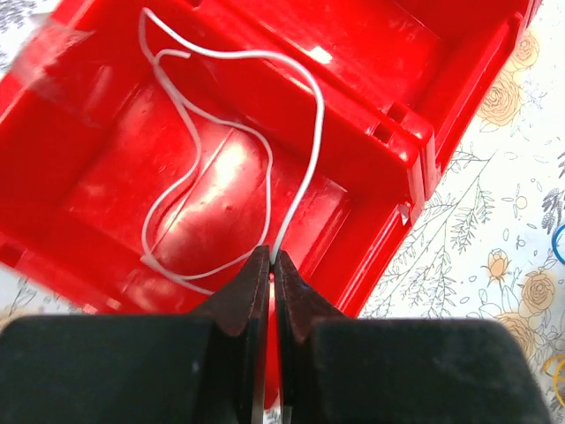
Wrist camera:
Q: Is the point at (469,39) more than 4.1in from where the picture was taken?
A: Yes.
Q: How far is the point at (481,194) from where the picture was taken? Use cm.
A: I'd estimate 23.4cm.
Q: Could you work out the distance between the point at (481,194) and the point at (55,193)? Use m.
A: I get 0.260m.
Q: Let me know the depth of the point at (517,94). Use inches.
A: 9.4in, roughly.
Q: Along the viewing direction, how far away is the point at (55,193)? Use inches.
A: I'd say 6.9in.
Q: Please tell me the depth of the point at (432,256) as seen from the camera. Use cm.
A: The camera is 22.7cm from the point at (432,256).
